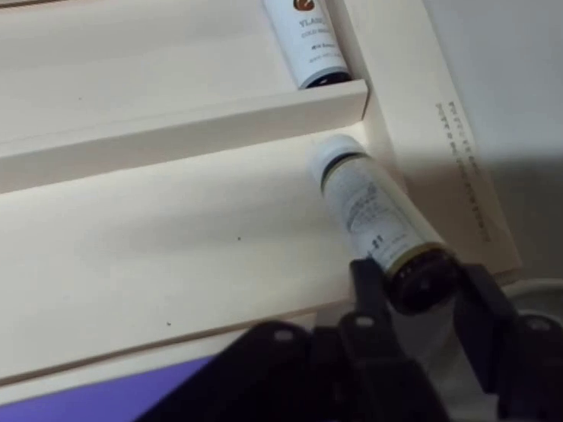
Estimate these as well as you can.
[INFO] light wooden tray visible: YES
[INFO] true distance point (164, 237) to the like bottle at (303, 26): 10.8 cm
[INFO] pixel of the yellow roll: not in this picture
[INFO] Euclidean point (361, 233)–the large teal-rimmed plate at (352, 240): not in frame
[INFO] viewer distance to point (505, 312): 13.2 cm
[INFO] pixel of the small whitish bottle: (378, 209)
